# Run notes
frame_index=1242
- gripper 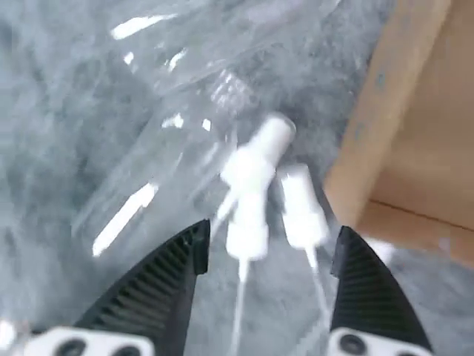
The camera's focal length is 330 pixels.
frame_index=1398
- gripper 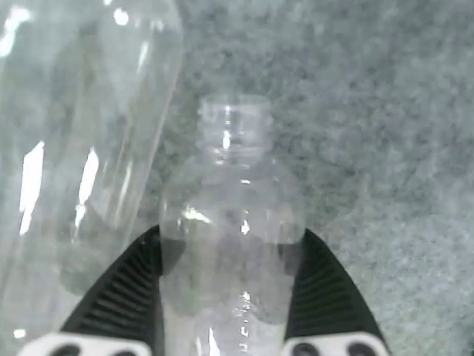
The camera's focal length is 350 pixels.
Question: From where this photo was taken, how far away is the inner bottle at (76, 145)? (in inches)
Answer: 4.5 inches

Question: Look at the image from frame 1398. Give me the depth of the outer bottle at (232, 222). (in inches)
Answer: 4.4 inches

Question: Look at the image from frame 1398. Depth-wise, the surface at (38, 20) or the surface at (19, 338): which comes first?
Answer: the surface at (38, 20)

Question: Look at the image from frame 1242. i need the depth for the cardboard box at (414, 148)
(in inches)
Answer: 7.2 inches

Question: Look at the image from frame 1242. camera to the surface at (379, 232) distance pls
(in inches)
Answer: 7.2 inches

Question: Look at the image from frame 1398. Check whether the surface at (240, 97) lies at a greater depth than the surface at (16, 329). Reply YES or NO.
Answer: NO

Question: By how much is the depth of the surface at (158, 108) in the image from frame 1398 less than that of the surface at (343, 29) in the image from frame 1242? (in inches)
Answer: 2.0 inches

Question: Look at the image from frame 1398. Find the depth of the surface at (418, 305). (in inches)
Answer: 5.4 inches

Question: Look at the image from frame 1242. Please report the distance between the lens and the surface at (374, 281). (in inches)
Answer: 3.9 inches

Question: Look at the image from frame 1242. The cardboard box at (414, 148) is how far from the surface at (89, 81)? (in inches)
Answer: 7.0 inches

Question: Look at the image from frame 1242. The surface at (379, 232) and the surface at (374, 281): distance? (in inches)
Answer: 3.6 inches

